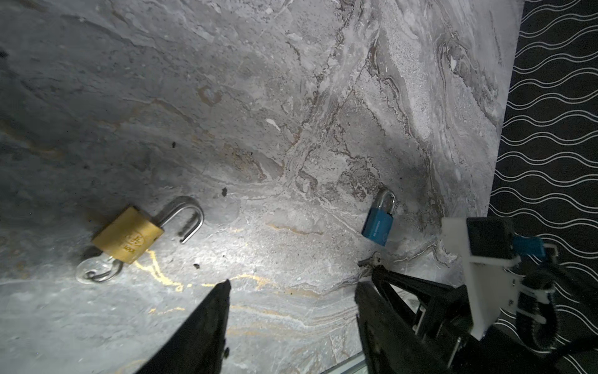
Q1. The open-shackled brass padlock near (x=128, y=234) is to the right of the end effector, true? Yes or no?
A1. no

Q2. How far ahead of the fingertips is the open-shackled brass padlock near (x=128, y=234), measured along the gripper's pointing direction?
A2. 0.031 meters.

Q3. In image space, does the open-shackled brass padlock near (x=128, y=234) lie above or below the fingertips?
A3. Above.

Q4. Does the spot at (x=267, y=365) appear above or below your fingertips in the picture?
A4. Below.

